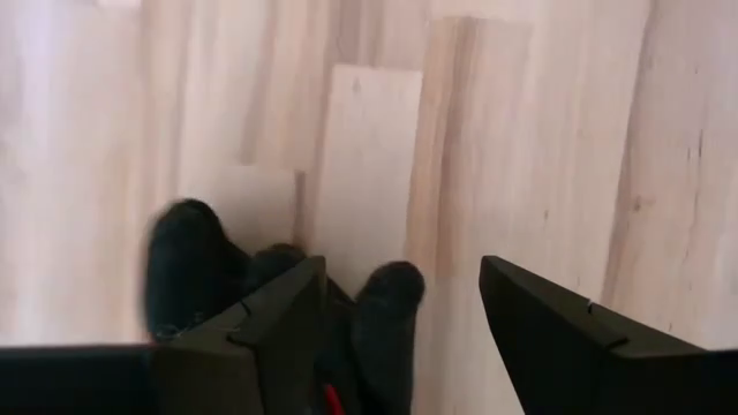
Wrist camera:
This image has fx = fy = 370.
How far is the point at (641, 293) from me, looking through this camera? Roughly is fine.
approximately 169 millimeters

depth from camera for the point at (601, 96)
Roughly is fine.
approximately 165 millimeters

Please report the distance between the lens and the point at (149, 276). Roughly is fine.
approximately 122 millimeters

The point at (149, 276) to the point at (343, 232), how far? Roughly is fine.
approximately 82 millimeters

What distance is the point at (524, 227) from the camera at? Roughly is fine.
approximately 171 millimeters

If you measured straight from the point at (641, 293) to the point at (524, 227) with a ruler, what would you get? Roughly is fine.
approximately 61 millimeters

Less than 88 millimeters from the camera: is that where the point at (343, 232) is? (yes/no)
no

